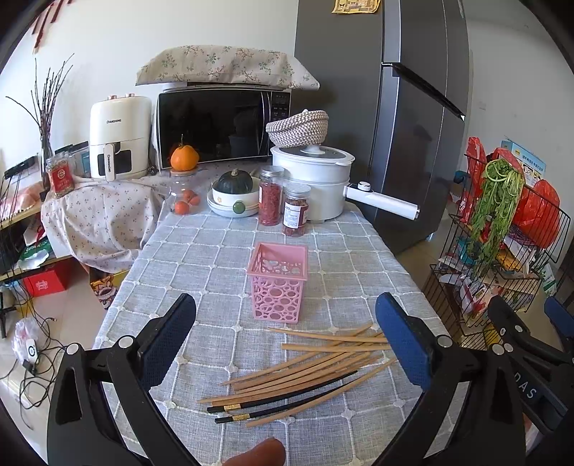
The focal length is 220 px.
the chopsticks seen at (305, 369)/the microwave seen at (222, 125) closer to camera - the chopsticks
grip width for the upright pink basket seen at (278, 283) - 6.9 centimeters
the upright pink basket seen at (278, 283) span - 11.8 centimeters
the upright pink basket seen at (278, 283) distance to camera - 28.1 centimeters
nearest pick (the tabletop seen at (222, 243), the tall dark-grey fridge seen at (376, 107)) - the tabletop
Euclidean the upright pink basket seen at (278, 283)–the tabletop seen at (222, 243) - 24.9 centimeters
